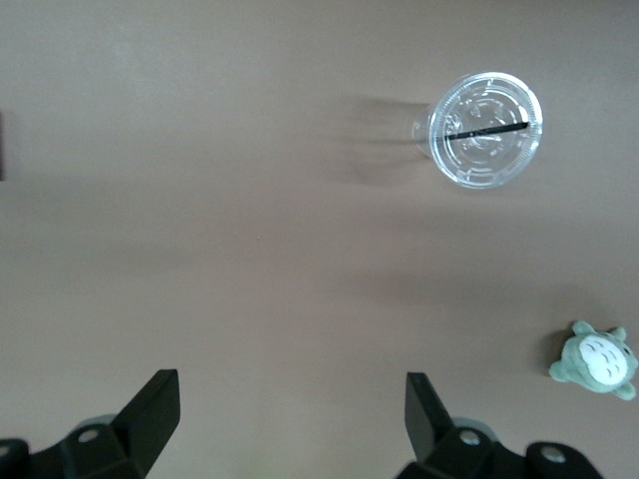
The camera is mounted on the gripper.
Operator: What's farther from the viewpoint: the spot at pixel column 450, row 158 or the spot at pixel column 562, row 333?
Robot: the spot at pixel column 562, row 333
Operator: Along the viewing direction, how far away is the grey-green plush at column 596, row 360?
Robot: 490 mm
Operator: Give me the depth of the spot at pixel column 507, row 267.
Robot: 519 mm
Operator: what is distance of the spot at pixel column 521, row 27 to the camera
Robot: 439 mm
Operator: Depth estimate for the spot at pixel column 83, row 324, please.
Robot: 531 mm
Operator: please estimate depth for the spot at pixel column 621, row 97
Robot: 461 mm
